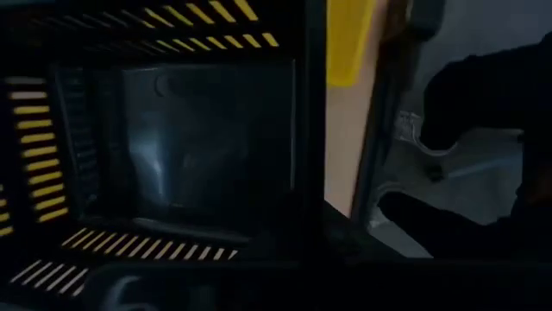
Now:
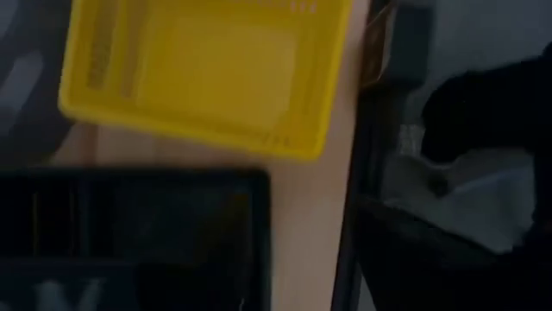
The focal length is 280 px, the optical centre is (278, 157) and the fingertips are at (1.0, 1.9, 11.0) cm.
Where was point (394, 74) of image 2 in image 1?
[414, 23]
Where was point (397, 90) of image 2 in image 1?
[411, 45]
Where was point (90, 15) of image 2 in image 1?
out of view
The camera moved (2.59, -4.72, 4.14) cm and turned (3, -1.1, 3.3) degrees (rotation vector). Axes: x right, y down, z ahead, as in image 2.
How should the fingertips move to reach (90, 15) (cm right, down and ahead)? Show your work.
Same point in image 1: out of view, so can't triangulate
Estimated depth: about 17.2 cm
Right of the camera: about -11.7 cm
Down from the camera: about -8.9 cm
From the fingertips = (right, down, depth) - fingertips = (-11.7, -8.9, 17.2) - (1.0, 1.9, 11.0) = (-12.7, -10.8, 6.2) cm
Is that point where the fingertips would close? no
